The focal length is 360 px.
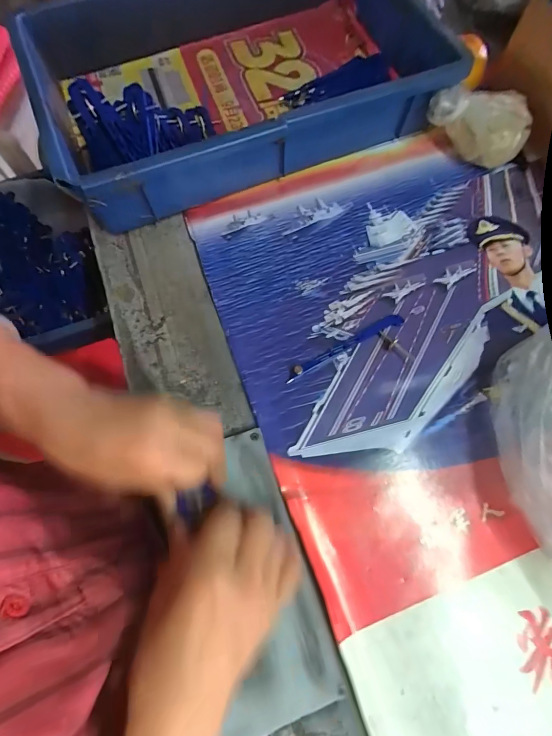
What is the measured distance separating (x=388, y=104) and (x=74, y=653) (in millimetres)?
504

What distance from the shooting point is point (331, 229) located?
0.388 meters

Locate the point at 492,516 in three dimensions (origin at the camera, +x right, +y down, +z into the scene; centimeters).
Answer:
(17.7, 12.1, 29.1)

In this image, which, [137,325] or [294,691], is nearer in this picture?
[294,691]

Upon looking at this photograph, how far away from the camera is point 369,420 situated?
316mm

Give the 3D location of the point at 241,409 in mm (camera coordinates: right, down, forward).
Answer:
(-32, 37, 321)

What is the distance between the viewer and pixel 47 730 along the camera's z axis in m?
0.156

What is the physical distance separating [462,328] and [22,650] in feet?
1.266

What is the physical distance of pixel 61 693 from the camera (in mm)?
170

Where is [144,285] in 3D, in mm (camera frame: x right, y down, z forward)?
(-135, -85, 365)

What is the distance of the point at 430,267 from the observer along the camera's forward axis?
367 mm

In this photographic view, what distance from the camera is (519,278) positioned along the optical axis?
14.21 inches

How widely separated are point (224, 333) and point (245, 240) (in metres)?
0.111

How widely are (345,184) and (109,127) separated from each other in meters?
0.256

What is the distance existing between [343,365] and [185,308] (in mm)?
167

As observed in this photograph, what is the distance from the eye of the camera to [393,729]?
24.2cm

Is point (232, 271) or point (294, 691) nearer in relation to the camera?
point (294, 691)

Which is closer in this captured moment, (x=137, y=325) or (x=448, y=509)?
(x=448, y=509)

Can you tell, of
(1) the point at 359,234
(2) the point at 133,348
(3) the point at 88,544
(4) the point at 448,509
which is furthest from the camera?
(1) the point at 359,234

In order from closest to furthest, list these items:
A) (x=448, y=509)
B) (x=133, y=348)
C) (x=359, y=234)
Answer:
1. (x=448, y=509)
2. (x=133, y=348)
3. (x=359, y=234)

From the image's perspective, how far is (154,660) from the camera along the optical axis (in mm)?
186

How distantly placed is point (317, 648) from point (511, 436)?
0.216 metres

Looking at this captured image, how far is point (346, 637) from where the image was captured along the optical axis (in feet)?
0.845
